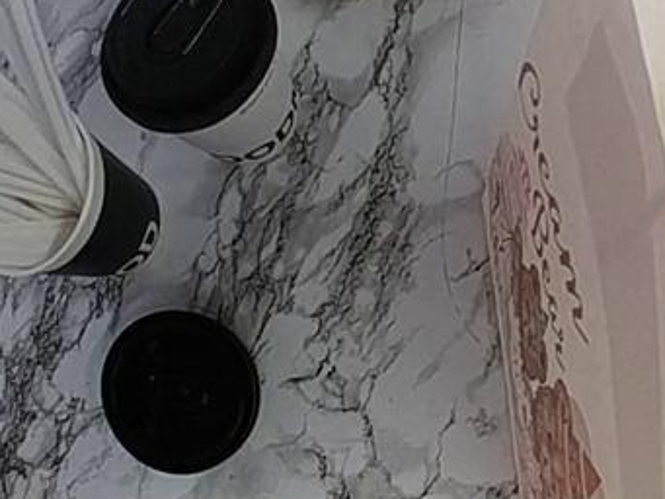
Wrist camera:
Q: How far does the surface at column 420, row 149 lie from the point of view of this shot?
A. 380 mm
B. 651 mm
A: A
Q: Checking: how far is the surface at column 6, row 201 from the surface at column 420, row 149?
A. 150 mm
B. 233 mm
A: B
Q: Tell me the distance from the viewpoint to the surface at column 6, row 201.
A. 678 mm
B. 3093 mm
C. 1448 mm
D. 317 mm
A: D
